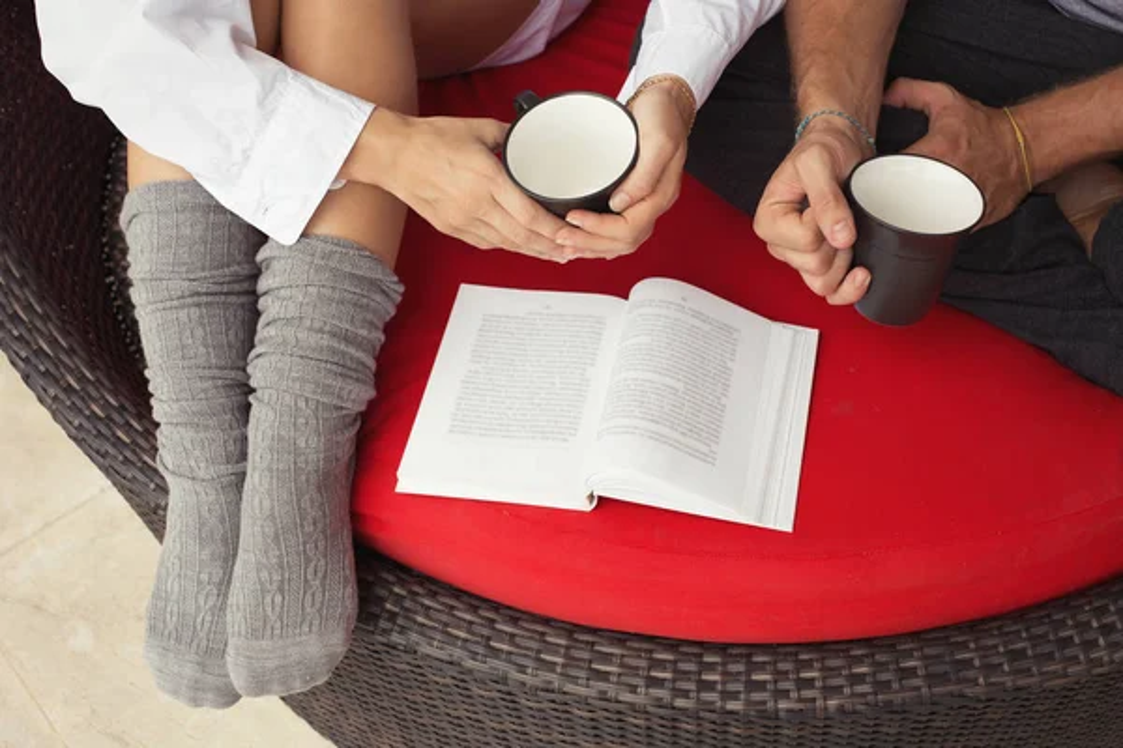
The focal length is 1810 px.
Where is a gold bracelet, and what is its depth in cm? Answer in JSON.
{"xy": [1020, 148], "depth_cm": 132.0}
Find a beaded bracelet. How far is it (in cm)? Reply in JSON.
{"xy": [837, 115], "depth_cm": 127.8}
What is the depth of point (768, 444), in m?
1.24
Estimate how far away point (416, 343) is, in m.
1.31
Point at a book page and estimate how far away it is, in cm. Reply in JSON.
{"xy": [684, 391], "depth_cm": 123.6}
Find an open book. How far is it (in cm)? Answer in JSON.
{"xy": [614, 402], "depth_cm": 122.8}
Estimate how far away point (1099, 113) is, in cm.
130.0
